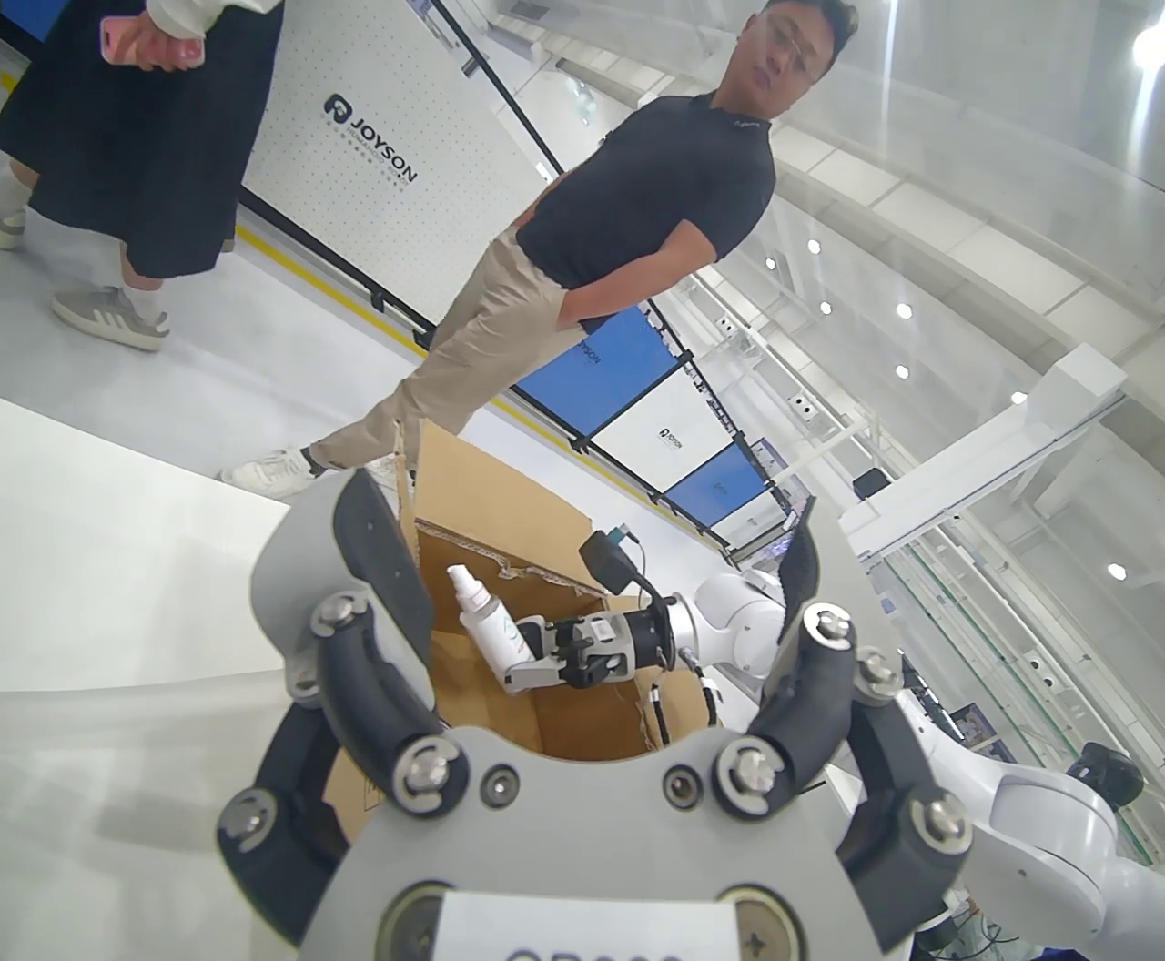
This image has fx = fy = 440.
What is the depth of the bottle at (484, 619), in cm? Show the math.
Physical span ≈ 3.9 cm
Opposite edges: (467, 631), (504, 607)
Span in pixels = √((504 − 467)² + (631 − 607)²) = 44 px
Depth = focal length × physical span ÷ span in pixels = 440 × 3.9 ÷ 44 = 39.0 cm
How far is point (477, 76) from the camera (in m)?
1.650
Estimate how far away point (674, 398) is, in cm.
349.9
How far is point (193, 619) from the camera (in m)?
0.337
